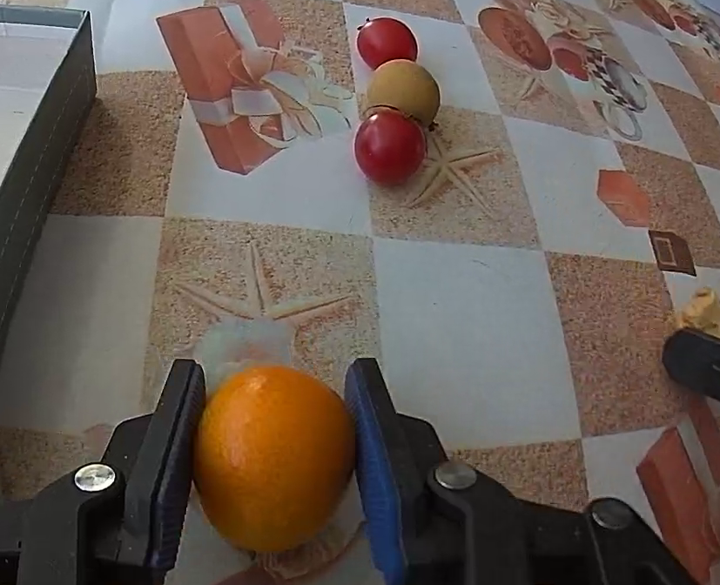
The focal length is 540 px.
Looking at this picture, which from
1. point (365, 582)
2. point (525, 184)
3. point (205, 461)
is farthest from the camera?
point (525, 184)

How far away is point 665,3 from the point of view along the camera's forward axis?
35.4cm

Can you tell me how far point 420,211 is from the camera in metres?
0.174

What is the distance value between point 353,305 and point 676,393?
4.96 inches

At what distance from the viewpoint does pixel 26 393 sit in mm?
115

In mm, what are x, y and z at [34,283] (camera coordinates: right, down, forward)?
(-89, -1, 128)

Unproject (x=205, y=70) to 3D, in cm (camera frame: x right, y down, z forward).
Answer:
(-5.5, -8.2, 18.0)

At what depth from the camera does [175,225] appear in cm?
14.8

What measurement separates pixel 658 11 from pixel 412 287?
0.368 metres

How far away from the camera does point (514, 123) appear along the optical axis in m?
0.211

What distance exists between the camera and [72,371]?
121mm

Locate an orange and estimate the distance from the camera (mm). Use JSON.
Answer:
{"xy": [275, 458], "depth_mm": 92}

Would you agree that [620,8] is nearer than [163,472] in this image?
No

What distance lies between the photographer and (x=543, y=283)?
0.175 meters

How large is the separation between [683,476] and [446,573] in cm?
13.4

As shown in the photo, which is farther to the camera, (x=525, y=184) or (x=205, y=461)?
(x=525, y=184)

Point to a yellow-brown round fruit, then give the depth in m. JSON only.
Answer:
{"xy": [404, 92], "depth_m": 0.172}

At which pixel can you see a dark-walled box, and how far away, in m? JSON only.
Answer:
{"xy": [8, 205], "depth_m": 0.104}

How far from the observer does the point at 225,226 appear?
151 millimetres
